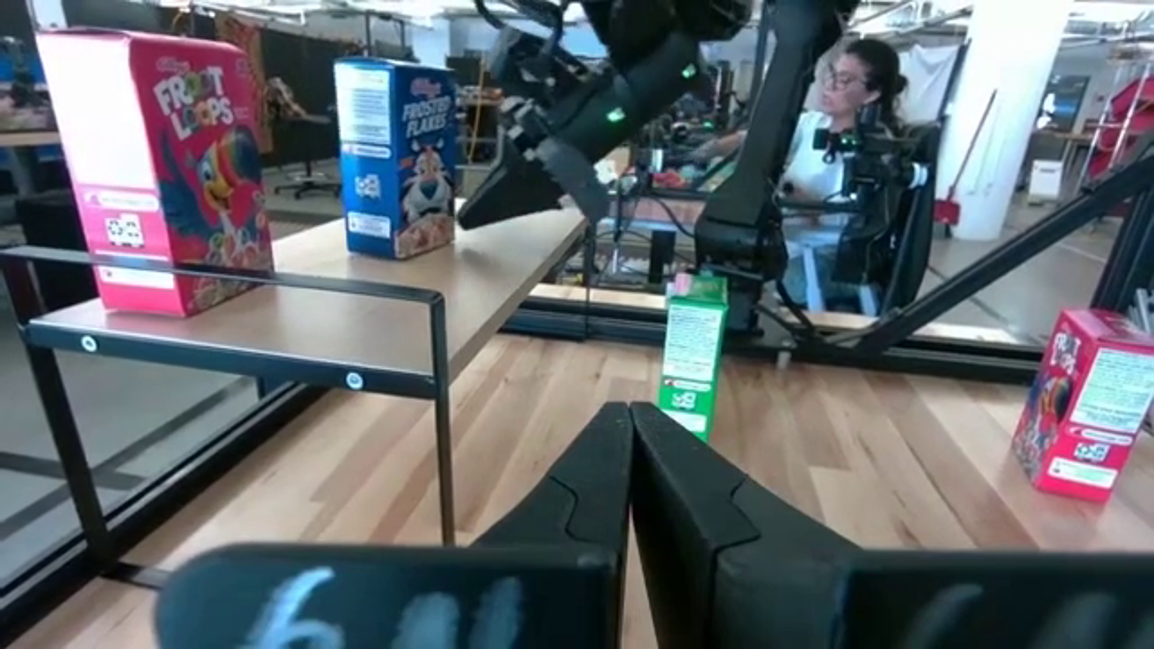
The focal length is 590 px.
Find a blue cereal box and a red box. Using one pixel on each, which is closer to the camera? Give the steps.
Blue cereal box: pixel (393, 96), depth ~ 35.9 cm
Red box: pixel (1088, 404), depth ~ 40.0 cm
Depths: 35.9 < 40.0
Closer to the camera: blue cereal box
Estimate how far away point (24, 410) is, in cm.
203.2
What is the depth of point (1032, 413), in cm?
46.2
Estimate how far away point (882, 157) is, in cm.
152.7
